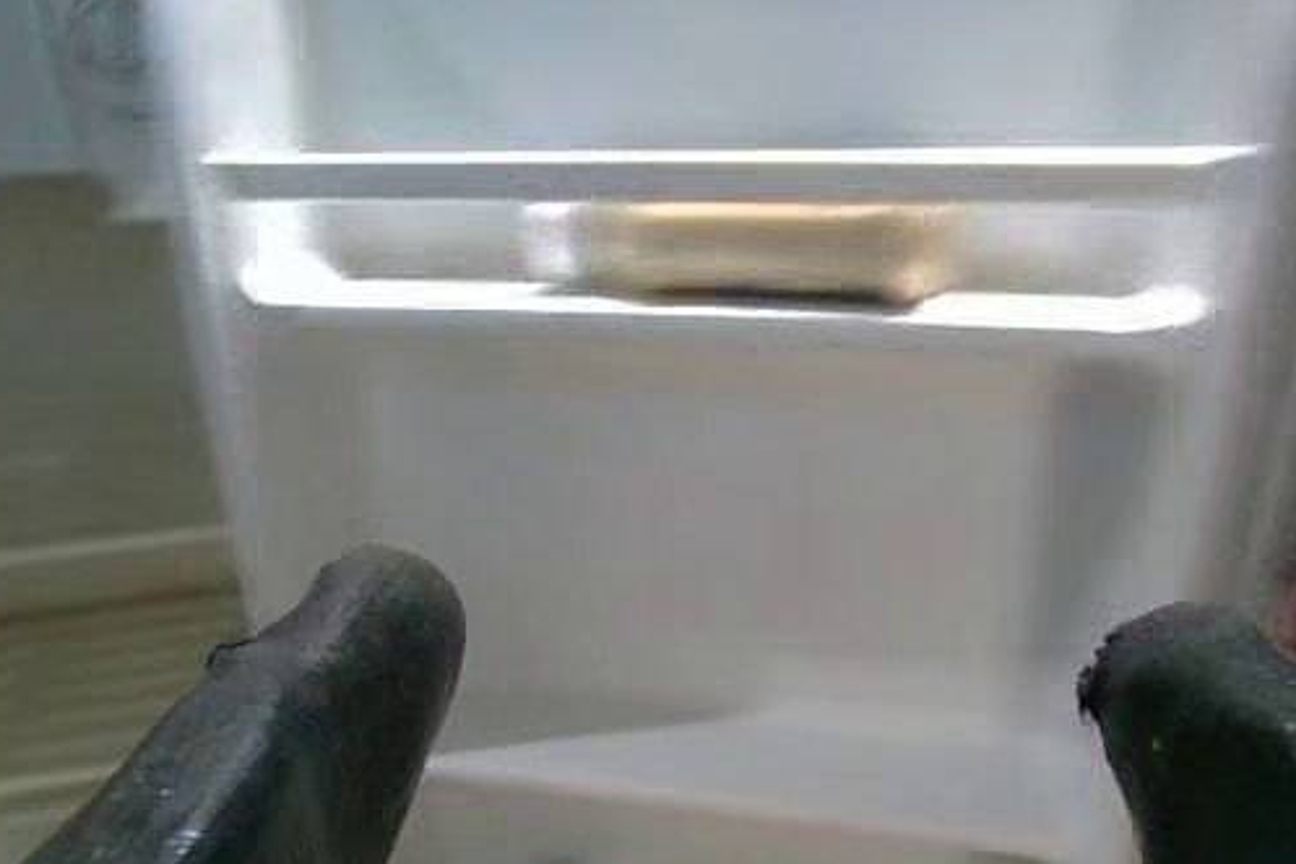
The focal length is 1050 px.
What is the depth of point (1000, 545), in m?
0.41
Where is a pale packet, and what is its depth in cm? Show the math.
Pixel: (742, 248)
Edges: (526, 255), (951, 255)
Size in the image = 951 - 526 = 425 px
Physical size ≈ 14.6 cm
Distance from the camera = focal length × physical size / size in the image = 1050 × 14.6 / 425 = 36.1 cm
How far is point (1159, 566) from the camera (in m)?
0.34
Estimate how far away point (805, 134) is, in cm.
37.3
